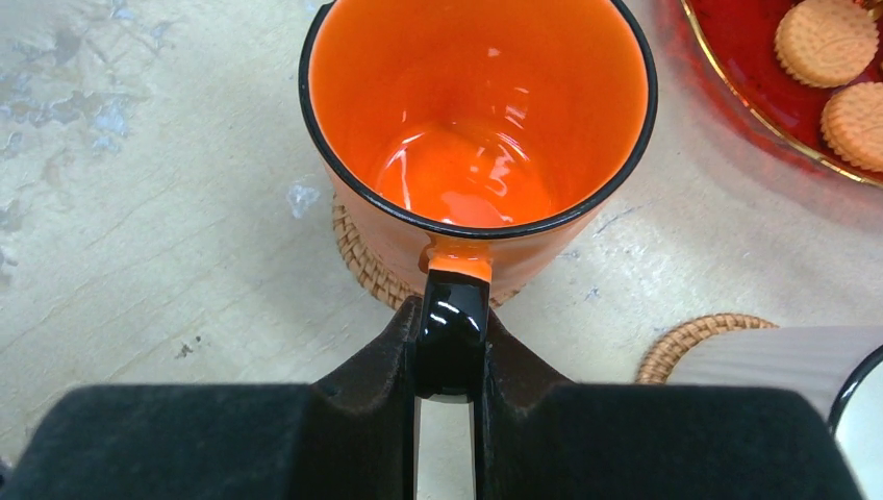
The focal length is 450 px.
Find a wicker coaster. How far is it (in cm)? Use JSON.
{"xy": [679, 341], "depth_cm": 21.2}
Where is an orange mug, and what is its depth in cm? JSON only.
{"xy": [479, 99], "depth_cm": 17.1}
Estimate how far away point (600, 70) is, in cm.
12.8
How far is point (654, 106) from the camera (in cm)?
10.8
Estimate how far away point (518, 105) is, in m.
0.167
